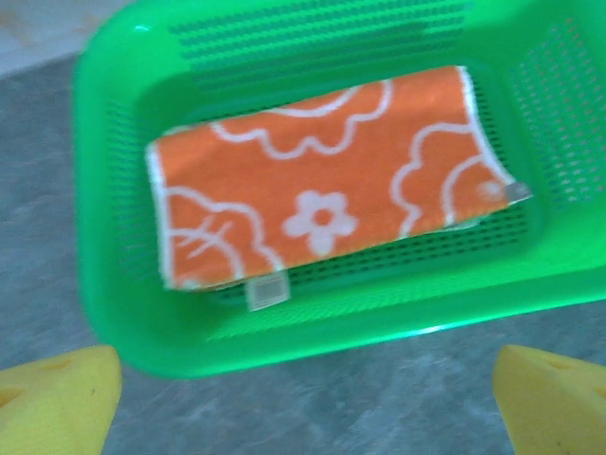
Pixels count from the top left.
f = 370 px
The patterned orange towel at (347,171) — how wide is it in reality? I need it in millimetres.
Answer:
121 mm
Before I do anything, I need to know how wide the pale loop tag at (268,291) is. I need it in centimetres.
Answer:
2 cm
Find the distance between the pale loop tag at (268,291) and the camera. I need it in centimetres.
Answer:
27 cm
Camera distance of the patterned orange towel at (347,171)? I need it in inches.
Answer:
11 in
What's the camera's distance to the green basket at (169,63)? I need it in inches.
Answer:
12 in
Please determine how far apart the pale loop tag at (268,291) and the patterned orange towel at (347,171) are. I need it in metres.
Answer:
0.11 m
